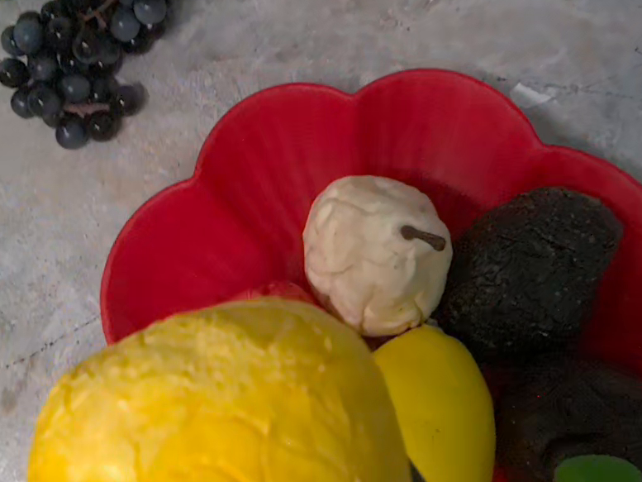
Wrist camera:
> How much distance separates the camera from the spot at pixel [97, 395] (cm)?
6.9 centimeters
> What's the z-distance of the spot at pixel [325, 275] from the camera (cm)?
24.5 centimeters
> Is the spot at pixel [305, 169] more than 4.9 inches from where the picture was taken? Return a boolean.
true
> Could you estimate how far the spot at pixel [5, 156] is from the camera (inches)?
12.7 inches
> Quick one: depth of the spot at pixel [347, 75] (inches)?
13.5 inches
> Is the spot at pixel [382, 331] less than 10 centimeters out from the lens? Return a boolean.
false
